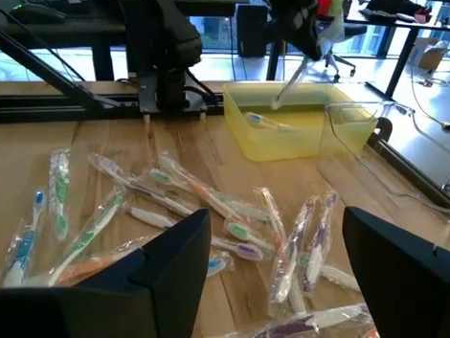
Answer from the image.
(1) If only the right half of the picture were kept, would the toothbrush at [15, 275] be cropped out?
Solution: yes
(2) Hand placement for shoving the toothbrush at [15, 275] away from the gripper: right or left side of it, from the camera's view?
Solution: right
